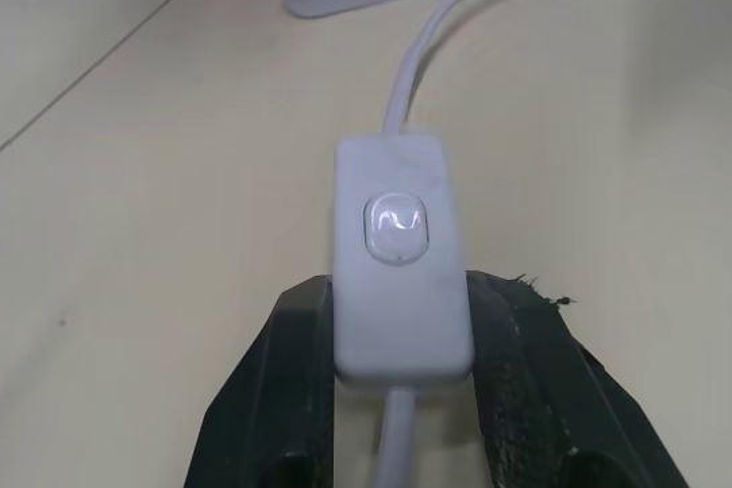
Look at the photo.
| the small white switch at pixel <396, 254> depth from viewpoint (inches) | 3 |
